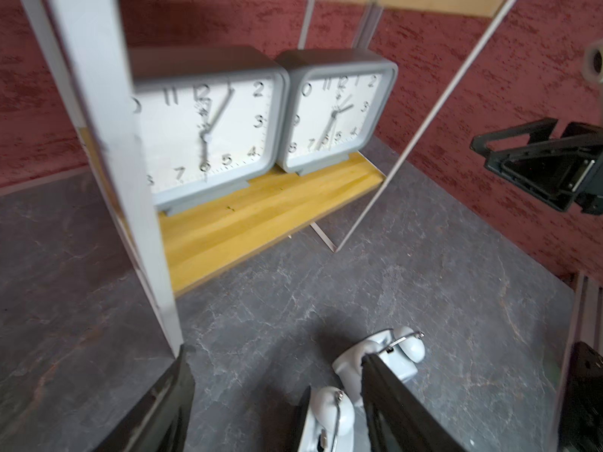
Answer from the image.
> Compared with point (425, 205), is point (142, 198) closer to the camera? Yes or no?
yes
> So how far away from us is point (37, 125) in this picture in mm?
333 mm
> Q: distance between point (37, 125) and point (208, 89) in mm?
361 mm
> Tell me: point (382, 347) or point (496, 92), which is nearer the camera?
point (382, 347)
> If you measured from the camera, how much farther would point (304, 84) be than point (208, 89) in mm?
42 mm
